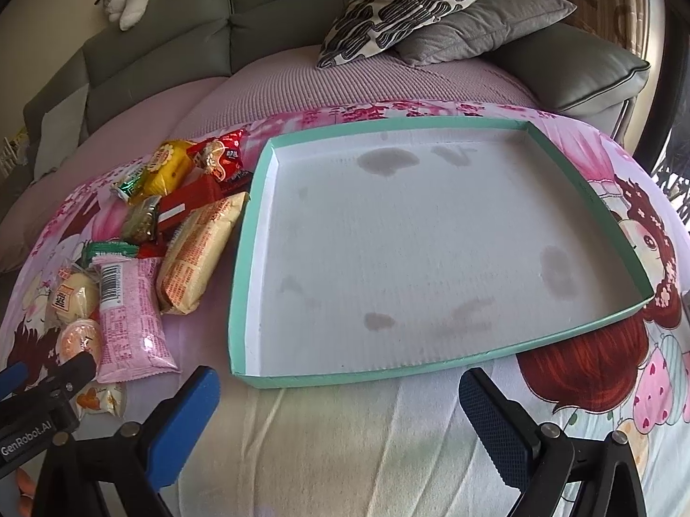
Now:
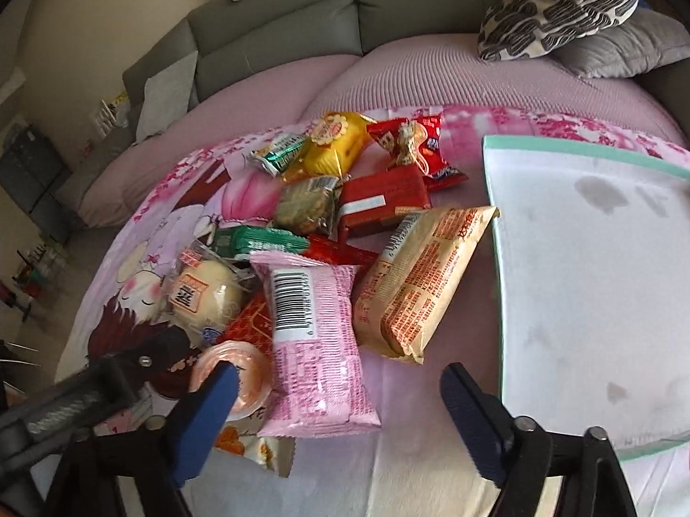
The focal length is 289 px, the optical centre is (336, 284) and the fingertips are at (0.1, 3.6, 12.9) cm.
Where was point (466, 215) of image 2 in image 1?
[219, 204]
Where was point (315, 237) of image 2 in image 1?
[144, 244]
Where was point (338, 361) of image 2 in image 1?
[136, 318]
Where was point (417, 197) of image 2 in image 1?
[206, 199]
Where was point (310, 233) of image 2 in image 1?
[143, 242]
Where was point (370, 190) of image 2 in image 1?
[176, 201]
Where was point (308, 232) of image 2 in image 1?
[142, 241]
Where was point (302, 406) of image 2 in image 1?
[115, 351]
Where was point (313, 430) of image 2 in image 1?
[130, 373]
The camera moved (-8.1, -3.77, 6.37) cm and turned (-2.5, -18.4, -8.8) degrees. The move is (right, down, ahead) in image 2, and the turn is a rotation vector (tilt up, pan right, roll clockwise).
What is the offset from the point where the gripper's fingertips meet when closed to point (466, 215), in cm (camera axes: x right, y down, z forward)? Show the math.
Match in image 1: (219, 204)
Lens distortion: too large to triangulate
Depth ≈ 14.3 cm
Right of the camera ≈ 7.1 cm
Down from the camera ≈ -3.7 cm
Offset = (right, down, depth) − fingertips = (7.1, -3.7, 14.3) − (0.1, 3.6, 12.9) = (7.0, -7.3, 1.4) cm
Would closing now pinch that exact spot? no
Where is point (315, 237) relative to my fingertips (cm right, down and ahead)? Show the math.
Match in image 1: (144, 244)
Lens distortion: too large to triangulate
Depth ≈ 22.0 cm
Right of the camera = (x − centre x) × depth ÷ focal length = (315 − 336) × 22.0 ÷ 289 = -1.6 cm
Down from the camera = (y − centre y) × depth ÷ focal length = (237 − 284) × 22.0 ÷ 289 = -3.6 cm
Offset = (right, down, depth) − fingertips = (-1.6, -3.6, 22.0) − (0.1, 3.6, 12.9) = (-1.7, -7.2, 9.1) cm
Would closing now pinch that exact spot? no
